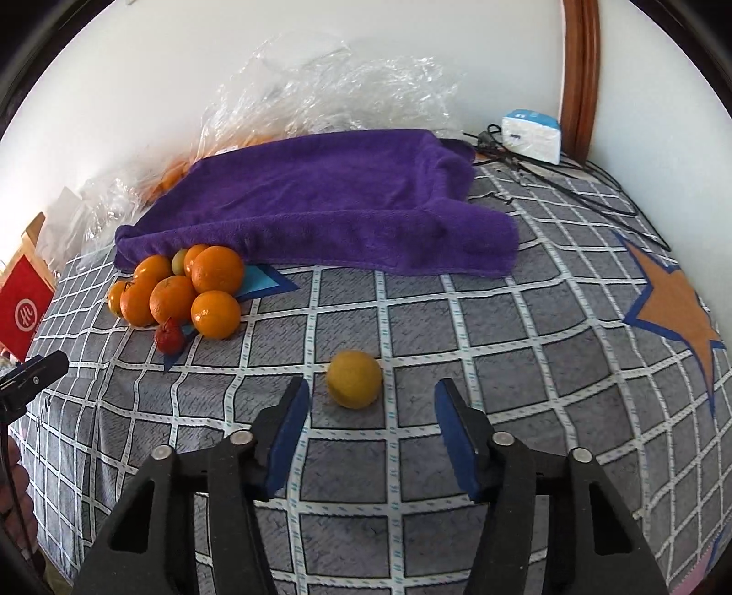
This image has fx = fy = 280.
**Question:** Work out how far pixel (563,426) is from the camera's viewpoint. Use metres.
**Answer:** approx. 0.11m

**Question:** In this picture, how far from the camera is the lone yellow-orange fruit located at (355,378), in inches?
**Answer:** approx. 5in

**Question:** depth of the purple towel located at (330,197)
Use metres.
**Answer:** approx. 0.25m

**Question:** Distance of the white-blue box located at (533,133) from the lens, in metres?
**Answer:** approx. 0.29m

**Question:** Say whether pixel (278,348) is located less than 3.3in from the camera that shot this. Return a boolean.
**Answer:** false

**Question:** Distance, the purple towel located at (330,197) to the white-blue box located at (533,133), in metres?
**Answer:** approx. 0.30m

